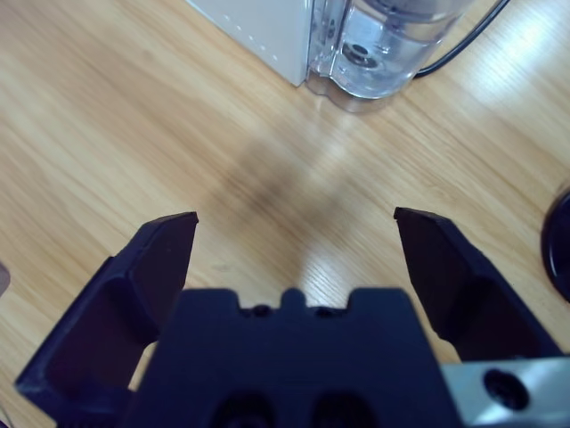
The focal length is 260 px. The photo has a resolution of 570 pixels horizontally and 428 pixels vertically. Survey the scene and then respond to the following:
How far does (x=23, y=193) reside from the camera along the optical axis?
21.3 cm

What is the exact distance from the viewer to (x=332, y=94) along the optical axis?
0.680 ft

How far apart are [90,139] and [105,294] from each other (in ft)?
0.682

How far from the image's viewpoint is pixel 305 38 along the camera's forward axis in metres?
0.163

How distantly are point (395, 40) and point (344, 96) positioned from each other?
0.065 meters

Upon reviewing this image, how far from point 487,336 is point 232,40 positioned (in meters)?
0.257

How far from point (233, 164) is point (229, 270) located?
86 mm

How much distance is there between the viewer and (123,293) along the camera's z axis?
7.2 cm

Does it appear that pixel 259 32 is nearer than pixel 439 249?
No

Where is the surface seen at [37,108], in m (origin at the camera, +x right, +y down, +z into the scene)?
(-0.214, -0.099, 0.215)

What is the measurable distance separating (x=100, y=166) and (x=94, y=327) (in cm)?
19.9

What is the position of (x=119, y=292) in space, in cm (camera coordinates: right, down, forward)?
(-4.7, 1.8, 7.1)

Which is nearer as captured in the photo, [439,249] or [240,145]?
[439,249]

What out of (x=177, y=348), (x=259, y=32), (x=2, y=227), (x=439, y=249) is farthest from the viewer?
(x=2, y=227)

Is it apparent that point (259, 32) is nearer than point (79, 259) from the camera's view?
Yes

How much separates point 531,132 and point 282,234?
226mm

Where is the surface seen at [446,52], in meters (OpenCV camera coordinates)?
(0.129, -0.146, 0.219)

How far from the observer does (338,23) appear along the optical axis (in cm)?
14.4

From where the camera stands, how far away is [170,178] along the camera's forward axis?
0.215 m

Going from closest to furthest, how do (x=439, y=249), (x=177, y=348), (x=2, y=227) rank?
1. (x=177, y=348)
2. (x=439, y=249)
3. (x=2, y=227)

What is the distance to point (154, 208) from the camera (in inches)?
8.43

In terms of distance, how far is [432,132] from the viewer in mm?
218

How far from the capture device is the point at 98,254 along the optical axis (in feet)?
0.697
